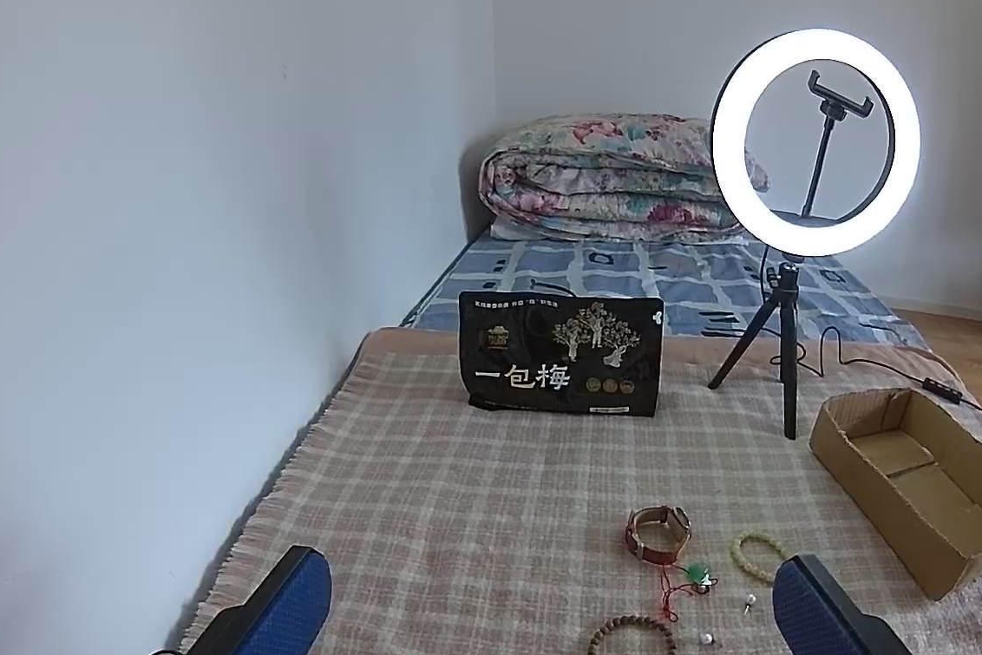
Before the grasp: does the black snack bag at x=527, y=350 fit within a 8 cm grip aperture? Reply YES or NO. NO
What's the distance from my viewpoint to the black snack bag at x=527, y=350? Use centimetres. Somewhere near 62.0 cm.
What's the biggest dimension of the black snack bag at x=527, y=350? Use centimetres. It's about 23.3 cm long.
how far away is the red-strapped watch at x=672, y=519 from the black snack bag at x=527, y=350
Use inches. roughly 10.3 in
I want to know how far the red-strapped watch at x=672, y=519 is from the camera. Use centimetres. Estimated at 47.3 cm.
